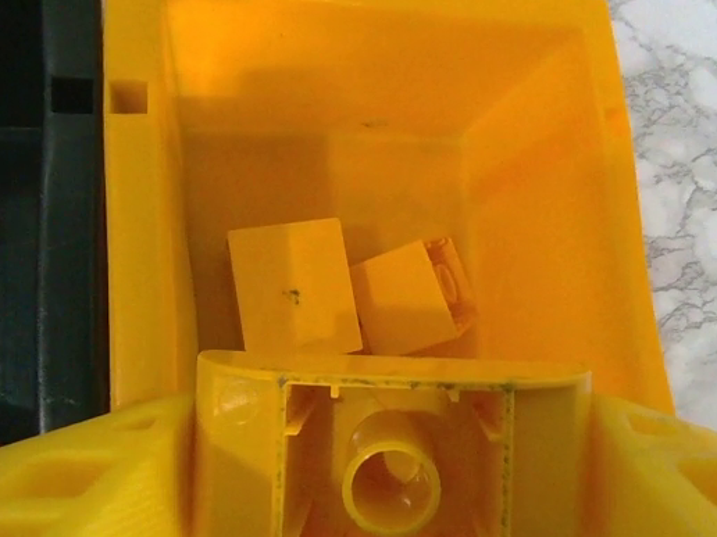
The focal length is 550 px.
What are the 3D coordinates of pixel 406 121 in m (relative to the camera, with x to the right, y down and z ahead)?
(0.017, -0.051, 0.186)

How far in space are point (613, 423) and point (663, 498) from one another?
1.7cm

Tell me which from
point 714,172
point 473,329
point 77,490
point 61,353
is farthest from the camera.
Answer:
point 714,172

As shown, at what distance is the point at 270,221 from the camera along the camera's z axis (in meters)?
0.184

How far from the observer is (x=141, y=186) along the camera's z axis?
4.02 inches

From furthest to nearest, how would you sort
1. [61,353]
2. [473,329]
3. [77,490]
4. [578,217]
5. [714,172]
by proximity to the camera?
[714,172], [473,329], [578,217], [61,353], [77,490]

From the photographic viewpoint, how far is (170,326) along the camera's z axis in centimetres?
10.0

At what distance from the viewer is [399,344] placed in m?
0.163

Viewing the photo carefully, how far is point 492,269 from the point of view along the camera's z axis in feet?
0.611

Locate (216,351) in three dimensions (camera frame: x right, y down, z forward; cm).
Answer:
(-2.1, 1.2, 8.2)

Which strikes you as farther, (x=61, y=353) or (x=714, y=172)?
(x=714, y=172)

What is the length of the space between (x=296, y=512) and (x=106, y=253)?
0.188 feet

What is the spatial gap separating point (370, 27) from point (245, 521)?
0.355 ft

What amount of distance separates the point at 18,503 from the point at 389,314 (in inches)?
4.39

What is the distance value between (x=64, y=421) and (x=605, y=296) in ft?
0.389

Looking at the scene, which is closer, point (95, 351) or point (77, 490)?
point (77, 490)

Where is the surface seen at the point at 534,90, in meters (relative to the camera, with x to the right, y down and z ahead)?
(0.051, -0.052, 0.154)

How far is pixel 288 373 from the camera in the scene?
7.6cm

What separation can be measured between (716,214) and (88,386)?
0.253m

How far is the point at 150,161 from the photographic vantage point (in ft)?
0.339

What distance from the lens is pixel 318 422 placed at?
8.5cm

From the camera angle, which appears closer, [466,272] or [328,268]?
[328,268]

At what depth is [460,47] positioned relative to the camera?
0.459 ft
